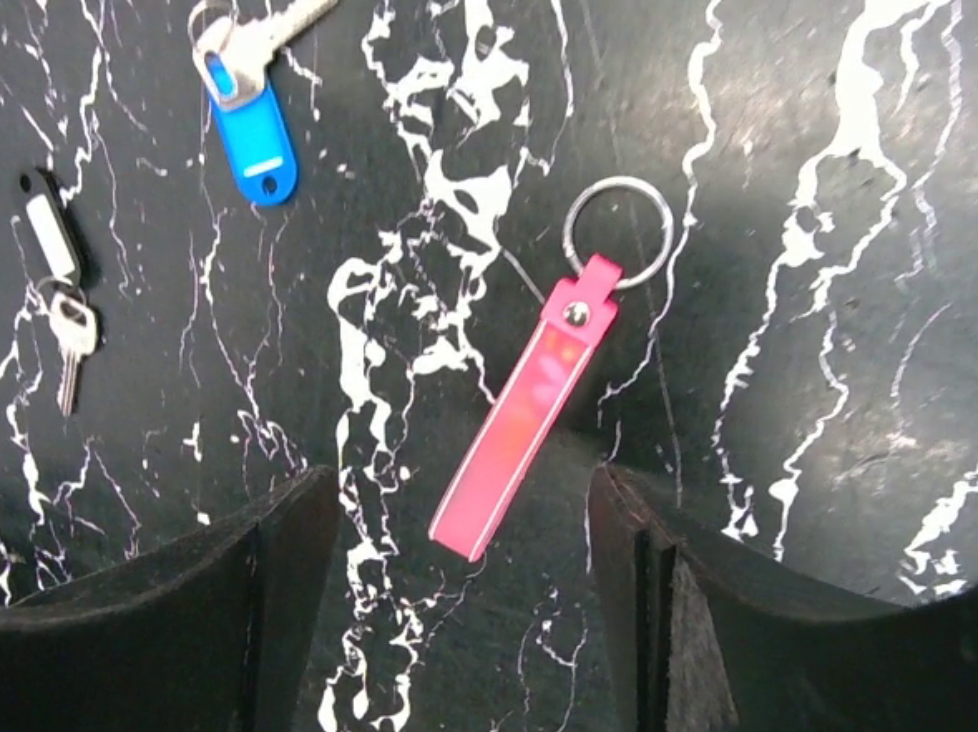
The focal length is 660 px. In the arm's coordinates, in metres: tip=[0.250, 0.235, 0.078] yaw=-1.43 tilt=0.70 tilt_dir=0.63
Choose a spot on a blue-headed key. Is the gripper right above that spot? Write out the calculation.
Blue-headed key: pixel (233, 50)
Spot straight below the gripper: (533, 413)
Offset right in the picture ≈ -0.100 m
Offset up in the picture ≈ 0.107 m
Picture right, in the arm's axes = (cos(yaw), sin(yaw)) = (cos(-1.43), sin(-1.43)) = (0.140, -0.990)
Picture up, in the arm's axes = (-sin(yaw), cos(yaw)) = (0.990, 0.140)
Move = offset right × picture right + offset up × picture up = -0.100 × (0.140, -0.990) + 0.107 × (0.990, 0.140) = (0.092, 0.114) m
New position = tip + move = (0.250, 0.235) + (0.092, 0.114) = (0.342, 0.349) m
Length of the move = √(0.092² + 0.114²) = 0.146 m
Lined up (within 0.02 m)? 0.146 ≥ 0.02, so no
